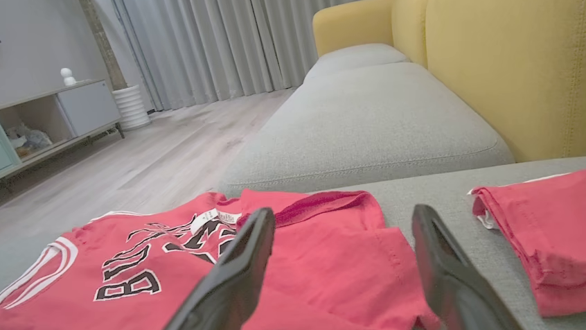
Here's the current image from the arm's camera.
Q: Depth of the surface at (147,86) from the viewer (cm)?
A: Its depth is about 391.9 cm.
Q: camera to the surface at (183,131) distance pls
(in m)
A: I'd estimate 2.766 m.
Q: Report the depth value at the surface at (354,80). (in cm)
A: Roughly 122.4 cm.
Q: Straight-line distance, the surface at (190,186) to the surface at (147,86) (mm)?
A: 2663 mm or so.
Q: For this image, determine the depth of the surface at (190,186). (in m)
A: 1.659 m.
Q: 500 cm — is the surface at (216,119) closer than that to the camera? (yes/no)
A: yes
